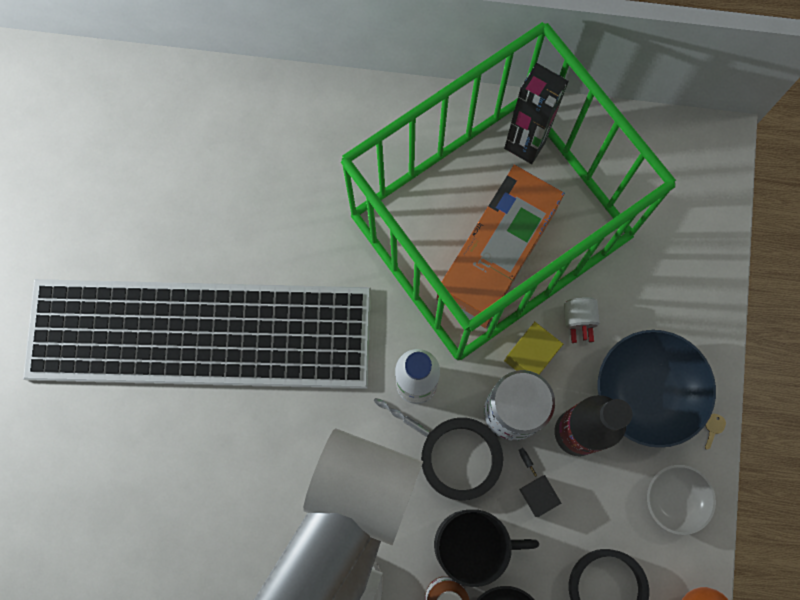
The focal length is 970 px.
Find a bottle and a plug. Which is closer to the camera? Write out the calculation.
Bottle: at (417, 376), depth ≈ 107.4 cm
Plug: at (581, 317), depth ≈ 120.7 cm
Compare the depths: 107.4 < 120.7
Closer to the camera: bottle
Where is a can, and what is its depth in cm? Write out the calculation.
Pixel: (519, 405)
Endpoints: (496, 383), (541, 427)
Size in the image = sqrt((541 - 496)^2 + (427 - 383)^2) = 63 px
Real size ≈ 7.1 cm
Distance = focal length * real size / size in the image = 970 * 7.1 / 63 = 109.3 cm
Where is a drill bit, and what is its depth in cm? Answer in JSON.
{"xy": [405, 419], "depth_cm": 121.1}
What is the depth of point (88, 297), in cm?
123.9
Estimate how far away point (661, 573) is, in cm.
117.8
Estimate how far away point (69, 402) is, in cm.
122.7
